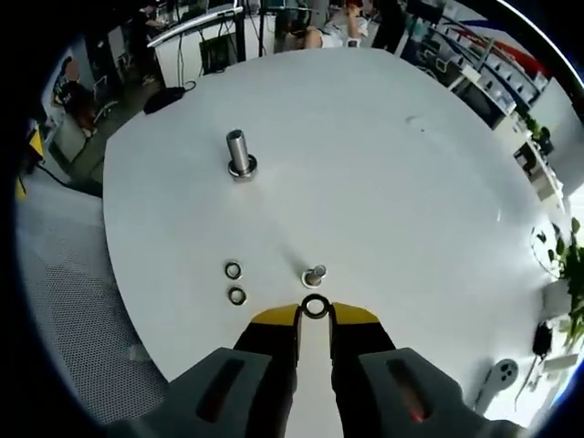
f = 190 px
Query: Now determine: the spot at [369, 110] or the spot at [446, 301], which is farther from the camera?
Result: spot at [369, 110]
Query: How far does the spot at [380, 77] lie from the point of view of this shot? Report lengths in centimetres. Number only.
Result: 42.3
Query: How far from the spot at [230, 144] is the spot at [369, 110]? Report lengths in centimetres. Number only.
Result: 28.4
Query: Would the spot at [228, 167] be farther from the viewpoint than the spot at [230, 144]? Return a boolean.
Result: true
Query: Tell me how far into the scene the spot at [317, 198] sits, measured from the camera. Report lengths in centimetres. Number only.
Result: 22.7
